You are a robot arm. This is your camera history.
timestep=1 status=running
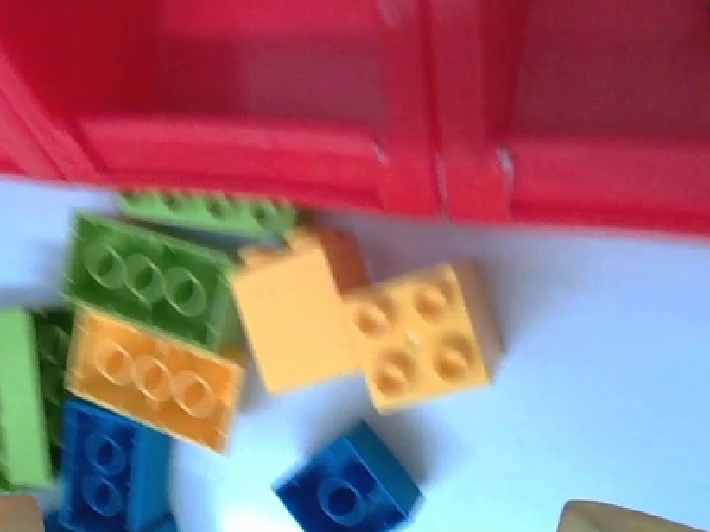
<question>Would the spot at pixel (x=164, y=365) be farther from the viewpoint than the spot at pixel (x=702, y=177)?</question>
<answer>Yep</answer>
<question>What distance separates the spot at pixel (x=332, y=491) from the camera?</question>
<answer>It's roughly 20.6 centimeters from the lens.</answer>
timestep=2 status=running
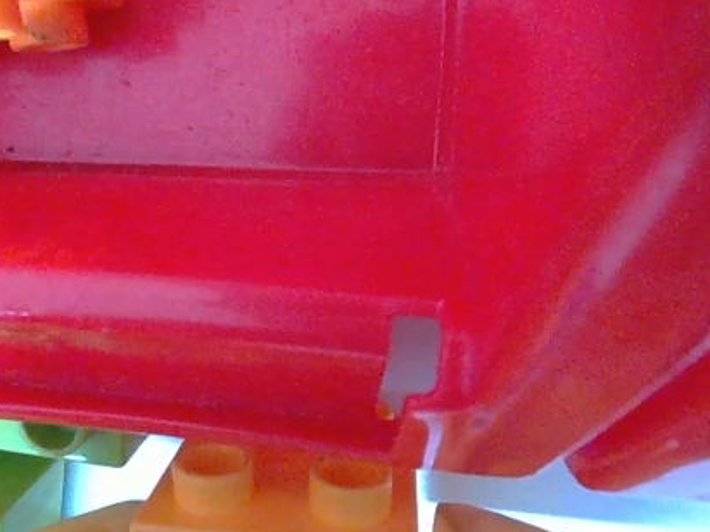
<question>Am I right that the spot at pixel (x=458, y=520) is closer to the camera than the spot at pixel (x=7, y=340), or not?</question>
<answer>Nope</answer>
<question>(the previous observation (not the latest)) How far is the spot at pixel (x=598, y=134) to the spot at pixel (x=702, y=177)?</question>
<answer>roughly 4.7 centimeters</answer>
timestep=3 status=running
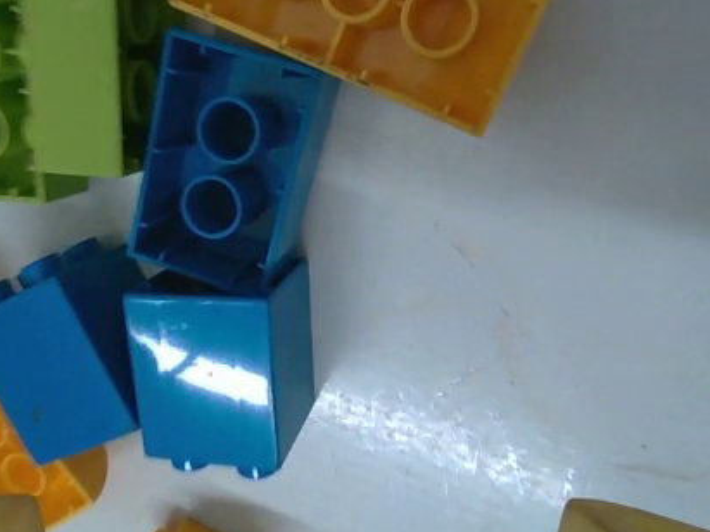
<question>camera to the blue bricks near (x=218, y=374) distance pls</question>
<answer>Roughly 13.6 centimeters from the viewpoint.</answer>
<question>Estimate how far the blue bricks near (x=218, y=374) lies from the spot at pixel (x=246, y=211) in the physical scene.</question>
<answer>They're about 3.3 centimeters apart.</answer>
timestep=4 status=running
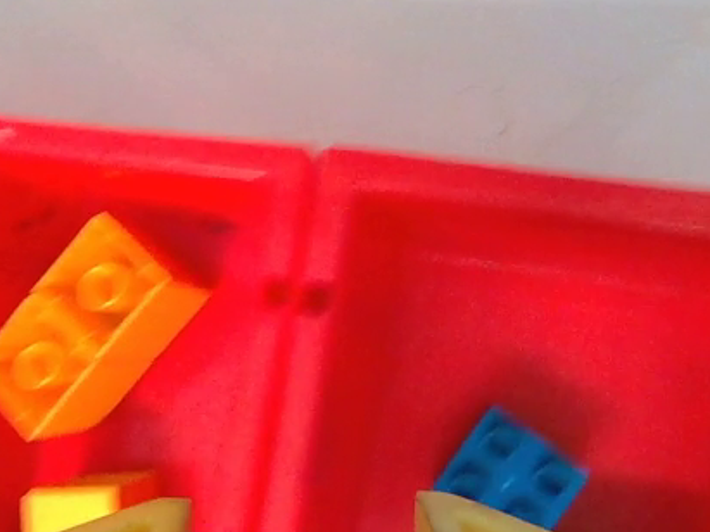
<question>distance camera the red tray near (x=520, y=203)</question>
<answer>Somewhere near 14.5 centimeters.</answer>
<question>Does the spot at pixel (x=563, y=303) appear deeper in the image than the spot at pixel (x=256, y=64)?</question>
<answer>Nope</answer>
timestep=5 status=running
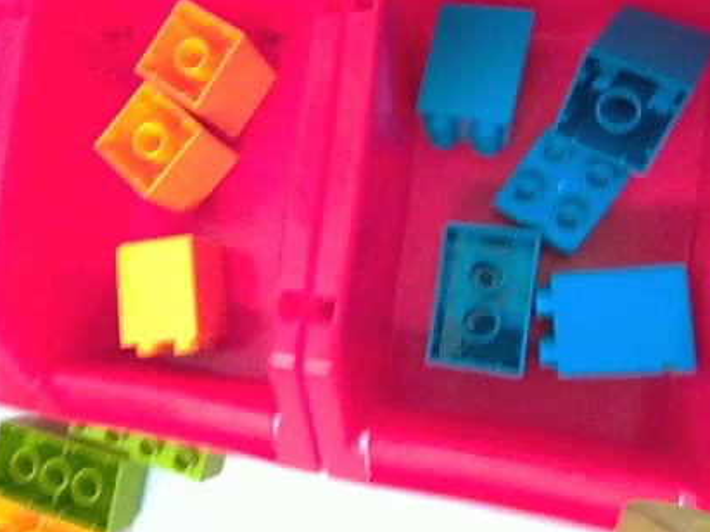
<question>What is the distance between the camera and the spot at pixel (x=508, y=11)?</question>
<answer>The depth is 23.2 centimeters.</answer>
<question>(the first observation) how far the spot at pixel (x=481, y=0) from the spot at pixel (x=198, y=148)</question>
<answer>Somewhere around 9.1 centimeters.</answer>
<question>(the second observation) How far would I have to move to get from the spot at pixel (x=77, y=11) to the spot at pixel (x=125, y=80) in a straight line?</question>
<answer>Roughly 1.2 centimeters.</answer>
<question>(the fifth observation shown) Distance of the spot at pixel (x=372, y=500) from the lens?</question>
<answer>About 25.8 centimeters from the camera.</answer>
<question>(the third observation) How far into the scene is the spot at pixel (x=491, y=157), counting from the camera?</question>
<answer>Close to 14.7 centimeters.</answer>
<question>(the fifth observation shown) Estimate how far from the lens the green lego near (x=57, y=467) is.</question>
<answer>That's 27.0 centimeters.</answer>
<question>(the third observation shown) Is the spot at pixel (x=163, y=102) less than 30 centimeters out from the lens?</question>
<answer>Yep</answer>
